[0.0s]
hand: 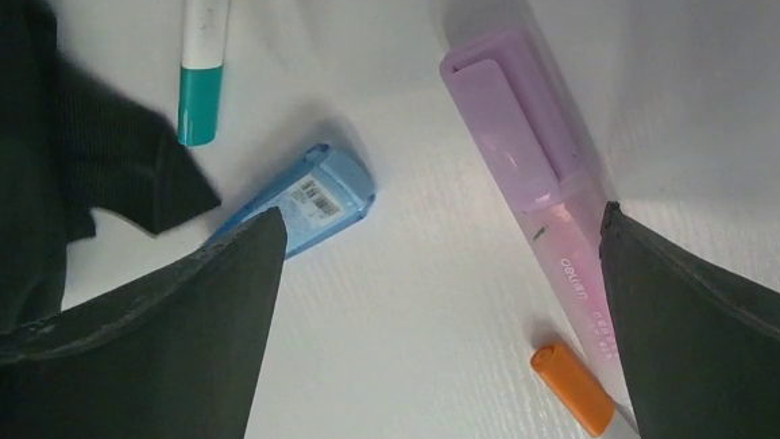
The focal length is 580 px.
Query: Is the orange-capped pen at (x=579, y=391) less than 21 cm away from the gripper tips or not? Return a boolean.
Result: true
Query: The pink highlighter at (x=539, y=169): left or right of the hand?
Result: right
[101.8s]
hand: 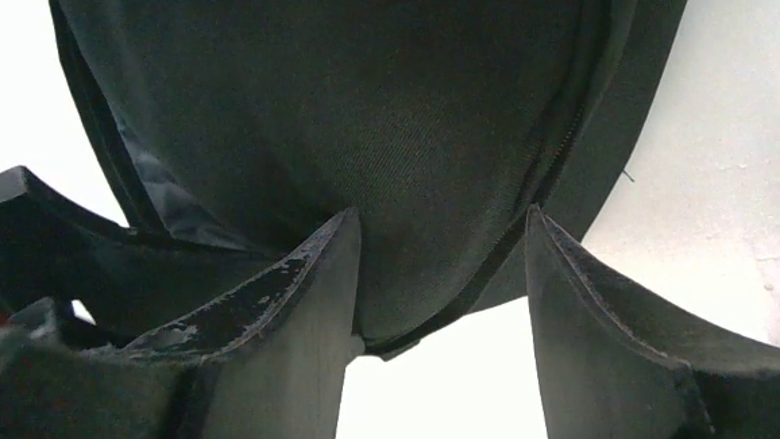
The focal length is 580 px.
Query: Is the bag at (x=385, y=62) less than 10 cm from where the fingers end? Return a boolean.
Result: true
